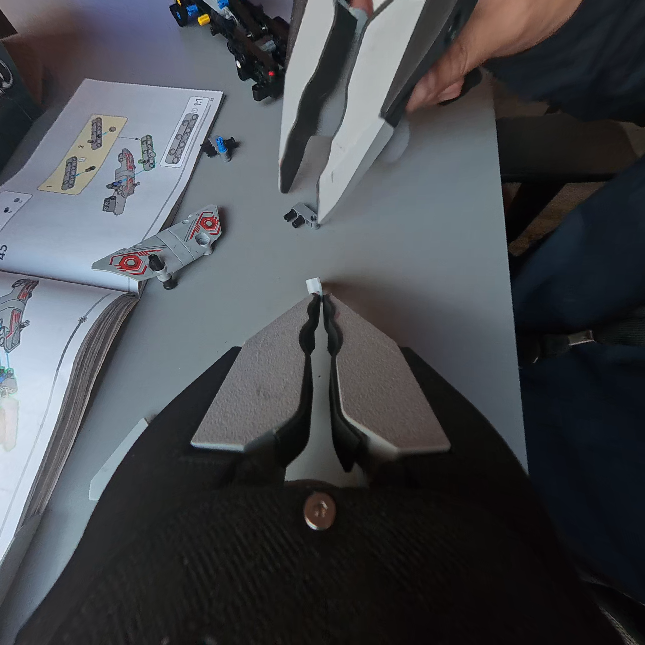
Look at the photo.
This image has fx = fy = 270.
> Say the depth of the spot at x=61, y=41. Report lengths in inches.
10.2
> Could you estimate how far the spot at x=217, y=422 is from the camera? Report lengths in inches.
2.8
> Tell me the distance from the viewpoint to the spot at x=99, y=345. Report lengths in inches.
5.8
